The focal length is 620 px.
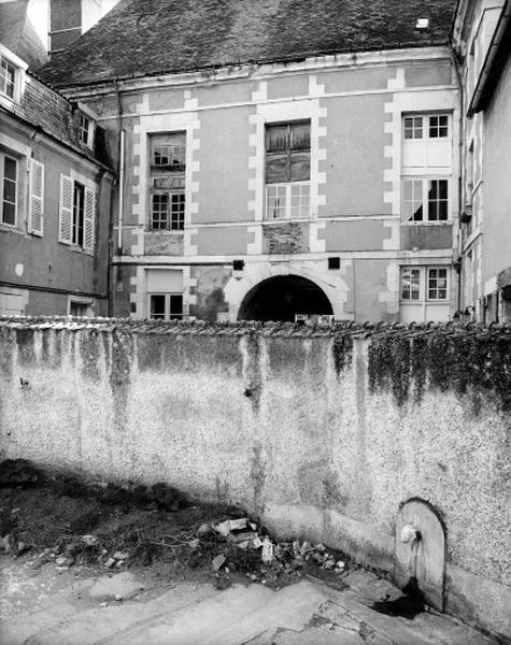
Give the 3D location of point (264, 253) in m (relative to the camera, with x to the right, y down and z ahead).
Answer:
(0.20, -1.60, 14.22)

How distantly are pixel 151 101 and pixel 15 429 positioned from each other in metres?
10.2

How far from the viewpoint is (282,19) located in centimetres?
1582

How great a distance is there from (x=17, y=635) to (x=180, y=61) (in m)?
13.9

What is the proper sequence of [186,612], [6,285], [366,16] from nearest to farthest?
[186,612] → [6,285] → [366,16]

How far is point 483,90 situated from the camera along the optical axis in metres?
8.95

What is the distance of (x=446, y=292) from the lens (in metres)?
13.4

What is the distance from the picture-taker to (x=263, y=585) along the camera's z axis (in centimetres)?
507

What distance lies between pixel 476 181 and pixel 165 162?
7.55 meters

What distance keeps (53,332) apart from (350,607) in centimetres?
443

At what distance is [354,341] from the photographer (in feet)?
17.6

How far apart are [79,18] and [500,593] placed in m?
19.1

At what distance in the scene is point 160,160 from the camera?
15.3 metres

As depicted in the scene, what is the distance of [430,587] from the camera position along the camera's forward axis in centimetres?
463

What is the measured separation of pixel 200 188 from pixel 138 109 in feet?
8.70

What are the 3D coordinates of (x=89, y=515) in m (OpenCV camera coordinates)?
(-1.62, 1.89, 6.04)

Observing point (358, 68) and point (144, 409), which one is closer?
point (144, 409)

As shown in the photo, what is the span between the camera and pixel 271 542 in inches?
220

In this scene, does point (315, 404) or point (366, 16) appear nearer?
point (315, 404)

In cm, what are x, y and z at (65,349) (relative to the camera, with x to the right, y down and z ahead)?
(-218, 31, 705)

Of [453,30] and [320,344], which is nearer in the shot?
[320,344]

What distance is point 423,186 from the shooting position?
44.4ft

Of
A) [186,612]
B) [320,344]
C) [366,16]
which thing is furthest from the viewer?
[366,16]
